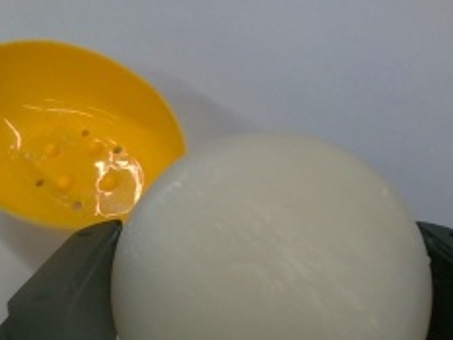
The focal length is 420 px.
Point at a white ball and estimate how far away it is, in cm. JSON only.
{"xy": [271, 274], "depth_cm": 7.3}
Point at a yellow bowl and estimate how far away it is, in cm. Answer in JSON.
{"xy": [55, 136], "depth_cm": 20.3}
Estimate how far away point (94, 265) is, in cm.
7.8
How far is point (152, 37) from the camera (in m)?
0.257
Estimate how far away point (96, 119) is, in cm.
20.1
